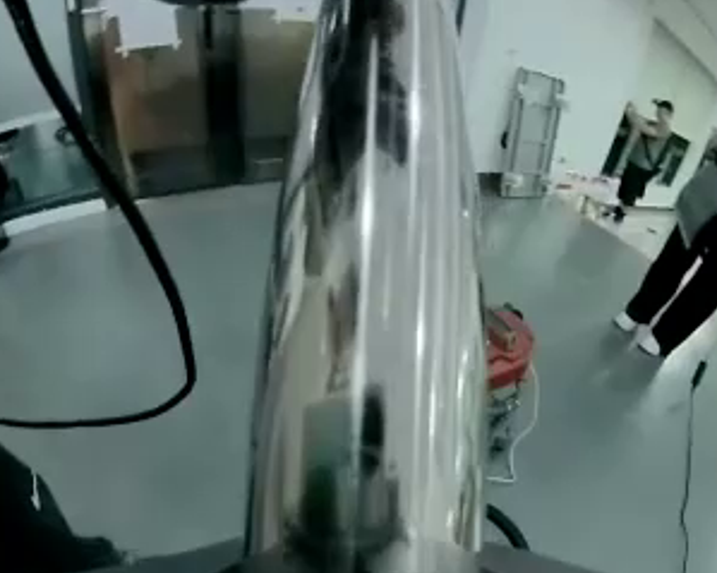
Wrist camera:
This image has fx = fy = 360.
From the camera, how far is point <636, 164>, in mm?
4036 mm
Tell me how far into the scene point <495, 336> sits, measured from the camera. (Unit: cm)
83.5 cm
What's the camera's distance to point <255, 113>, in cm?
244.9 cm
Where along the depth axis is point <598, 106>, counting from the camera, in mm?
3421 mm
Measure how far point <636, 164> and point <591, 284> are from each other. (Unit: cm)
325.3 cm
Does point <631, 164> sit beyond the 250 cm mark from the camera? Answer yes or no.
Yes
